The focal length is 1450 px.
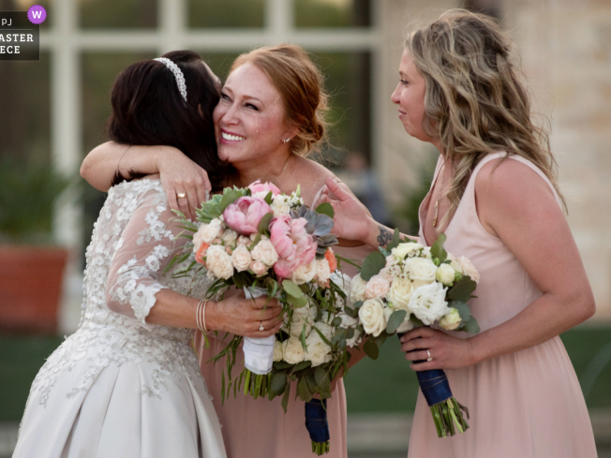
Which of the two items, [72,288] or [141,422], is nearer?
[141,422]

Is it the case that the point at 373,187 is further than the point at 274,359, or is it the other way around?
the point at 373,187

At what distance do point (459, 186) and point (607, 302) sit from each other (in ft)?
40.4

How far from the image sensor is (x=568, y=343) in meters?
15.2

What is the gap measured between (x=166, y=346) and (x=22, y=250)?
36.1 ft

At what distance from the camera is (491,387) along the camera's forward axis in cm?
493

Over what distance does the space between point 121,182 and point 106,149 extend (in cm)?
22

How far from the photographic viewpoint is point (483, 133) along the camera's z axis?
4977mm

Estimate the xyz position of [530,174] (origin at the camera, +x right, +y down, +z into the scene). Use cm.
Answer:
(73, -18, 468)

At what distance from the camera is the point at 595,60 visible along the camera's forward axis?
16.7 meters

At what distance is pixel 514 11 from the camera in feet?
56.2

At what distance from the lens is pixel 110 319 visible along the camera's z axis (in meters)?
5.10

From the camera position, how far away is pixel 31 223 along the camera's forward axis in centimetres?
1645

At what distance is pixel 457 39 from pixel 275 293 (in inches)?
46.7

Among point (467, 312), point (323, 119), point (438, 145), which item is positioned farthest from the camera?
point (323, 119)

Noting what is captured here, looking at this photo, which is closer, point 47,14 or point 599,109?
point 599,109

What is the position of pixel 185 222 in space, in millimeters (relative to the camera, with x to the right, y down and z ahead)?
(-384, -21, 4633)

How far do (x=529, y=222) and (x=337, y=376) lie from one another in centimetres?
102

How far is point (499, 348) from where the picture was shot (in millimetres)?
4707

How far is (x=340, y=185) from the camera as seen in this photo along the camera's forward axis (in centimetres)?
603

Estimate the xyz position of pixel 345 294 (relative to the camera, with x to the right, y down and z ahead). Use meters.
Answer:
(0.14, 0.22, 4.94)

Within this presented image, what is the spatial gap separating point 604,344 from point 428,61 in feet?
33.9

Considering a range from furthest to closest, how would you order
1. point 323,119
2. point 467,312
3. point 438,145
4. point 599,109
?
point 599,109 > point 323,119 > point 438,145 > point 467,312
